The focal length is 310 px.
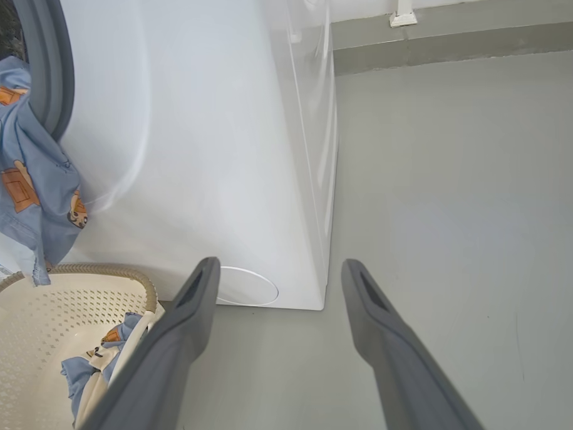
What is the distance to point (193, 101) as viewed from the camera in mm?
197

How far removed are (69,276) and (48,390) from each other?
0.20 meters

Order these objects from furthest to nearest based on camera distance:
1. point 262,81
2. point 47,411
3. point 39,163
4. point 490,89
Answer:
point 490,89 > point 47,411 > point 39,163 > point 262,81

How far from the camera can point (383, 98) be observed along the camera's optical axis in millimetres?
749

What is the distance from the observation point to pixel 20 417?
0.40 m

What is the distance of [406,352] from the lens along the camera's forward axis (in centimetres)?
6.9

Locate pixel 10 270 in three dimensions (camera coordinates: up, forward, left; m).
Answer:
(-0.092, 0.468, 0.454)

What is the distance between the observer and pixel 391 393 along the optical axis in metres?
0.07

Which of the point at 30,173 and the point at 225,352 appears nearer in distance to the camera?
the point at 30,173

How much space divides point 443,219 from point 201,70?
1.457ft

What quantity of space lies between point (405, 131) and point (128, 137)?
566 millimetres

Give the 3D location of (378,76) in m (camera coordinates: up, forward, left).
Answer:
(0.370, 0.828, -0.247)

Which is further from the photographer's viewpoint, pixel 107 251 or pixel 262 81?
pixel 107 251

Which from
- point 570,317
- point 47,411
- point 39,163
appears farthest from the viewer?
point 47,411

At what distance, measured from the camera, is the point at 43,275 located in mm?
292

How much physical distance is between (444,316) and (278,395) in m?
0.23

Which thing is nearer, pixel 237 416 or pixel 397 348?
pixel 397 348

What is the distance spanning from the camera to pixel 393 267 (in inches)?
17.99

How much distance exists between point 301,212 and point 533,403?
32.6cm

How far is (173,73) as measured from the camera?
0.18 meters

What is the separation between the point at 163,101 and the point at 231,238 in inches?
5.87

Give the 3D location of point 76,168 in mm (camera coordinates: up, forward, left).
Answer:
(46, 290, 208)

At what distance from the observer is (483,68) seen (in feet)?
2.46
